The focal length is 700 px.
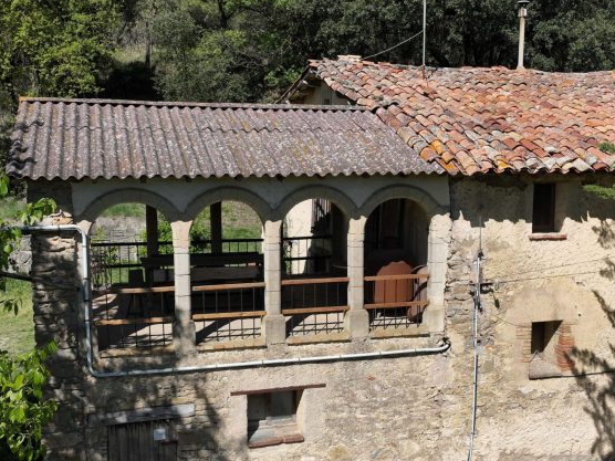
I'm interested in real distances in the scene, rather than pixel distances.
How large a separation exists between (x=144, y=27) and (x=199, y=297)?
31874 mm

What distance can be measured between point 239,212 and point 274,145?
17998 mm

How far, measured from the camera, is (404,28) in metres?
25.8

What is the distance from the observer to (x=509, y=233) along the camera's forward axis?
11048 millimetres

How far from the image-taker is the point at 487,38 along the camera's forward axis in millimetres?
25927

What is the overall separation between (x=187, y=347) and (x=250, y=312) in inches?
41.1

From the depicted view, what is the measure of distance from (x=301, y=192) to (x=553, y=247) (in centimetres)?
423

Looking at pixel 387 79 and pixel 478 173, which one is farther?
pixel 387 79

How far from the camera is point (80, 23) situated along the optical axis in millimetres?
28678

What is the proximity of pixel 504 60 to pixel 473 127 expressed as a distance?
55.2 ft

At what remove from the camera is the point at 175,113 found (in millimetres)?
11622

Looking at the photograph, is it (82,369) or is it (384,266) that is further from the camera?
(384,266)

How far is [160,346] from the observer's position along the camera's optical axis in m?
10.3

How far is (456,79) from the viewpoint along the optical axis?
1391 centimetres

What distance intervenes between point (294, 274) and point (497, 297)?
5.66 m

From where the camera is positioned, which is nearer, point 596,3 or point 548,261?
point 548,261

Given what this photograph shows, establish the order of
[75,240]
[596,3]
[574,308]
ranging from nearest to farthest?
[75,240]
[574,308]
[596,3]

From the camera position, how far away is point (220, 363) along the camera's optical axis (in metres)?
10.4

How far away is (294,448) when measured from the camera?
1082 centimetres

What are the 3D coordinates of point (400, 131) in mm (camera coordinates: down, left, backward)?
(-1611, -1522, -11458)

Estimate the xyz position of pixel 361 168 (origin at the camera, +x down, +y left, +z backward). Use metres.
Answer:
(-0.90, -0.79, -10.29)

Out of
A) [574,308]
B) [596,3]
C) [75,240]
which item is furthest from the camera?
[596,3]

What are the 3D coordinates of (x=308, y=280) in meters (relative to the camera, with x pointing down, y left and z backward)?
(0.73, -0.01, -10.33)
